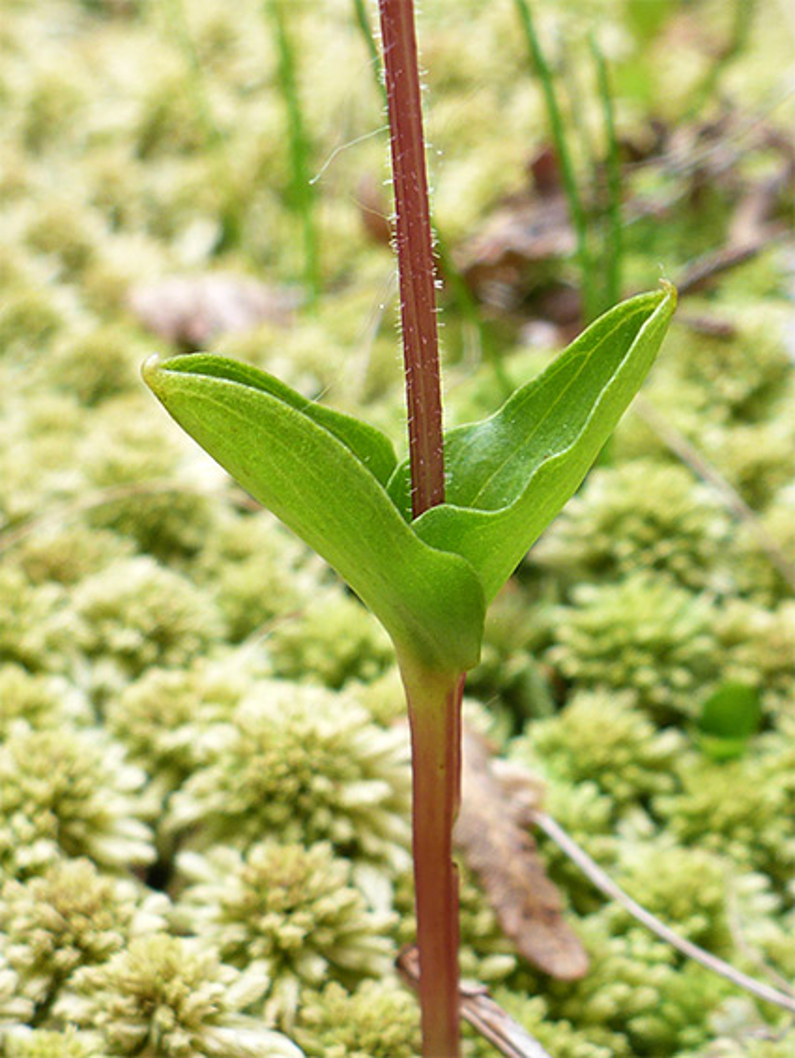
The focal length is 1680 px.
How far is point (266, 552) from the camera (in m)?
0.128
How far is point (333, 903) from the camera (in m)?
0.097
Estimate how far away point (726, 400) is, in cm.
14.4
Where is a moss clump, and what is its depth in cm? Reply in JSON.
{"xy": [302, 778], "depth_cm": 10.3}
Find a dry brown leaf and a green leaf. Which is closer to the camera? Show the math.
Dry brown leaf: at (513, 862), depth ≈ 10.3 cm
Green leaf: at (328, 498), depth ≈ 7.6 cm
Comparison: 7.6 < 10.3
Closer: green leaf
